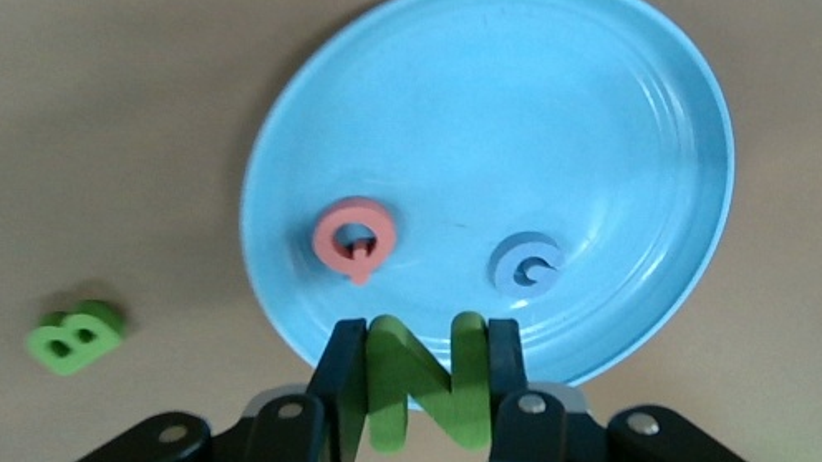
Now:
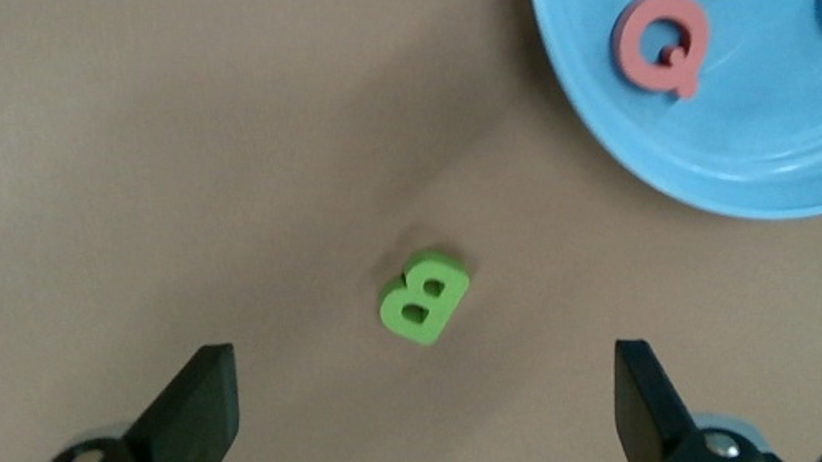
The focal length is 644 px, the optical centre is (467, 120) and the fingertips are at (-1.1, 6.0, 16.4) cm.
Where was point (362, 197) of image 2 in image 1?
[57, 242]
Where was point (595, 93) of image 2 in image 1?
[284, 255]
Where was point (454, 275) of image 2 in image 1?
[109, 333]
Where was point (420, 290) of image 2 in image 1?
[72, 333]
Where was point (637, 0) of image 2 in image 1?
[346, 201]
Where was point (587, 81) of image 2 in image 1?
[273, 247]
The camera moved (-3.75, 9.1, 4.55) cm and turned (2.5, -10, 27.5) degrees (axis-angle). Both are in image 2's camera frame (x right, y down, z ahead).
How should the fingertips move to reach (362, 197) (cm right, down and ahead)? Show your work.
In image 1: (57, 242)
Lens distortion: small
With the camera's turn undone = (57, 242) rotated by (-2.5, 10, -27.5) degrees = (291, 399)
Disparity in y = 399 - 197 = 202 px
Pixels from centre = 399 - 120 = 279 px
Depth = (focal length * move down - pixels from centre * move ahead) / disparity = (644 * 9.1 - 279 * 4.55) / 202 = (5860.4 - 1269.45) / 202 = 4590.95 / 202 = 22.7 cm
Right of the camera = (x - centre x) * depth / focal length = (362 - 467) * 22.7 / 644 = -3.7 cm
Down from the camera = (y - centre y) * depth / focal length = (197 - 120) * 22.7 / 644 = 2.7 cm
Offset = (right, down, depth) - fingertips = (-3.7, 2.7, 22.7) - (-1.1, 6.0, 16.4) = (-2.6, -3.3, 6.3) cm
Between the fingers? no
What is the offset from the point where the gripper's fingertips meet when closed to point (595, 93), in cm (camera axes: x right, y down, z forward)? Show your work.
In image 1: (284, 255)
Lens distortion: small
With the camera's turn undone = (284, 255) rotated by (-2.5, 10, -27.5) degrees = (483, 323)
Disparity in y = 323 - 93 = 230 px
Pixels from centre = 323 - 120 = 203 px
Depth = (focal length * move down - pixels from centre * move ahead) / disparity = (644 * 9.1 - 203 * 4.55) / 230 = (5860.4 - 923.65) / 230 = 4936.75 / 230 = 21.5 cm
Right of the camera = (x - centre x) * depth / focal length = (595 - 467) * 21.5 / 644 = 4.3 cm
Down from the camera = (y - centre y) * depth / focal length = (93 - 120) * 21.5 / 644 = -0.9 cm
Offset = (right, down, depth) - fingertips = (4.3, -0.9, 21.5) - (-1.1, 6.0, 16.4) = (5.4, -6.9, 5.1) cm
Between the fingers? no
